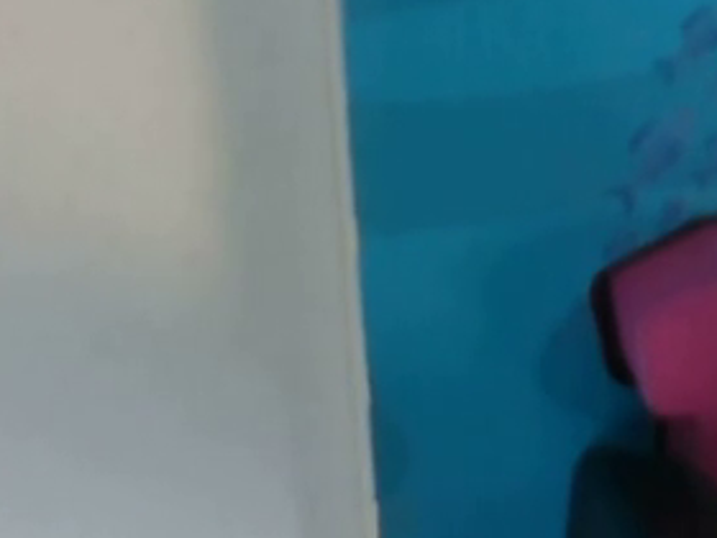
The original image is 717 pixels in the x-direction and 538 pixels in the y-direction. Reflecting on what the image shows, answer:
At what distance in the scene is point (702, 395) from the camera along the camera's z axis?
11.0cm

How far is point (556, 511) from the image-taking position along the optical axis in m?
0.118

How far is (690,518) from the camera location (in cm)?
10.4

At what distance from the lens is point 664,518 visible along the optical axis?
10.5 cm

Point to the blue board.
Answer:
(510, 78)

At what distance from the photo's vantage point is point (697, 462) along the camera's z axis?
11.2cm
